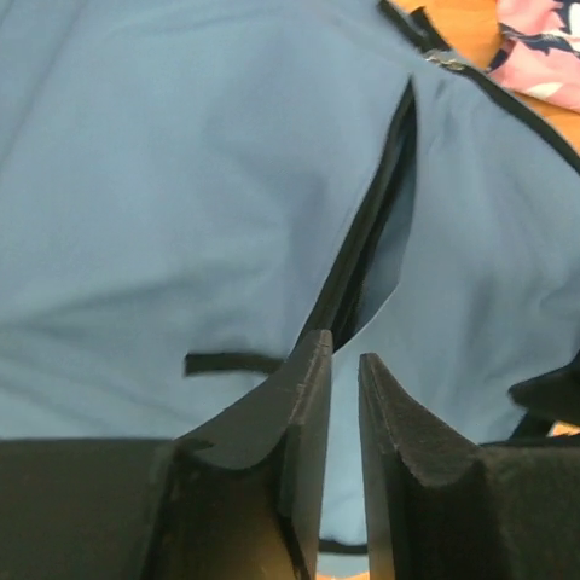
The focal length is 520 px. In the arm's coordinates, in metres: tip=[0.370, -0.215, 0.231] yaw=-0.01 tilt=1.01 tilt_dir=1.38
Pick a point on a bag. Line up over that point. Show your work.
Bag: pixel (183, 180)
Spot straight below the gripper: (283, 357)
Gap right in the image ≈ -0.048 m
Gap up in the image ≈ 0.077 m
Image right, in the arm's axes = (cos(yaw), sin(yaw)) = (cos(-0.01), sin(-0.01)) = (1.000, -0.010)
Image up, in the arm's axes = (-sin(yaw), cos(yaw)) = (0.010, 1.000)
Move = gap right × image right + gap up × image up = -0.048 × (1.000, -0.010) + 0.077 × (0.010, 1.000) = (-0.047, 0.077) m
Target = tip + move = (0.370, -0.215) + (-0.047, 0.077) = (0.323, -0.138) m
Length of the move = √((-0.047)² + 0.077²) = 0.090 m
Already lined up (within 0.02 m)? 0.090 ≥ 0.02, so no
